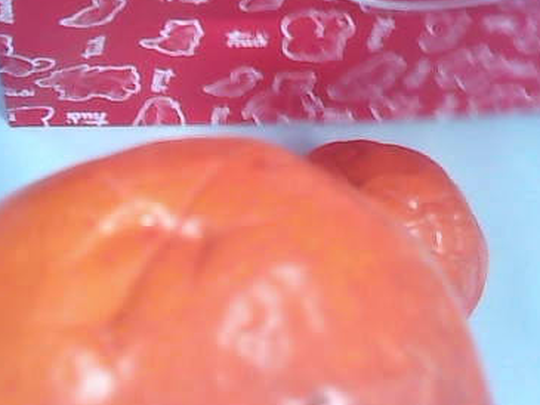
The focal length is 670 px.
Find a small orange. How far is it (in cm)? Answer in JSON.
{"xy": [416, 204], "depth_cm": 21.4}
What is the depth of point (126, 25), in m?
0.19
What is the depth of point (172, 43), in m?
0.21
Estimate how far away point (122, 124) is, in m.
0.25
